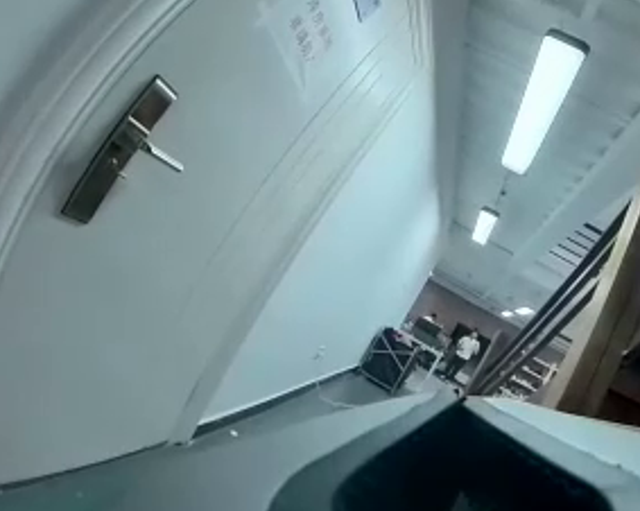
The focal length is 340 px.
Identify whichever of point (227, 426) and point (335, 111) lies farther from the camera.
Looks like point (227, 426).
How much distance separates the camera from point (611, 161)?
Looks like 1.39 meters.
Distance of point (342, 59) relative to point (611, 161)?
It comes to 1.59 meters.
